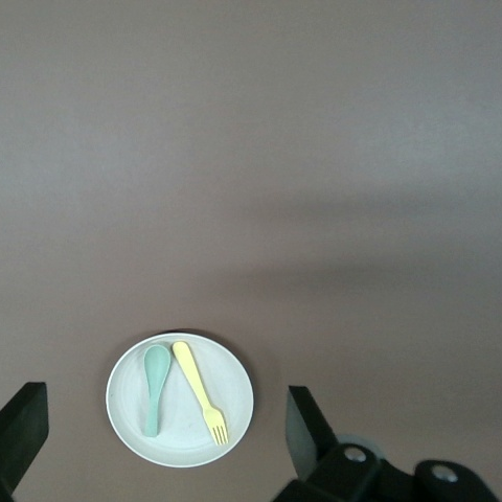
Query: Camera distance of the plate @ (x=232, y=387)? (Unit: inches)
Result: I'd say 22.1 in.
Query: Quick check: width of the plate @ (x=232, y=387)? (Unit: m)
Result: I'd estimate 0.203 m.
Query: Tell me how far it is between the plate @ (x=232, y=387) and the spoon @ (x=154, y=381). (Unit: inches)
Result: 4.3 in
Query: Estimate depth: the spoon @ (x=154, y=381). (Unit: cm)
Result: Roughly 55.3 cm.
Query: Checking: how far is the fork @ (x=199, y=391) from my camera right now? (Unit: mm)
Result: Looks like 558 mm.
